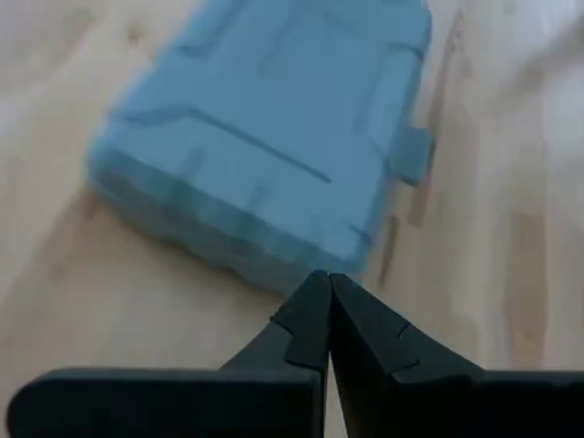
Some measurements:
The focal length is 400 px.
the surface at (x=562, y=132) vs the surface at (x=421, y=237) depth delta: 92 mm.
closer one (the surface at (x=99, y=284), the surface at (x=477, y=60)): The surface at (x=99, y=284).
the surface at (x=275, y=125) camera range: 177 mm.
direct distance the surface at (x=511, y=257)–the surface at (x=275, y=125): 176 mm.
the surface at (x=99, y=284) to the surface at (x=122, y=145) dist: 61 mm.
the surface at (x=122, y=145) or the surface at (x=511, y=257) farther away: The surface at (x=511, y=257).
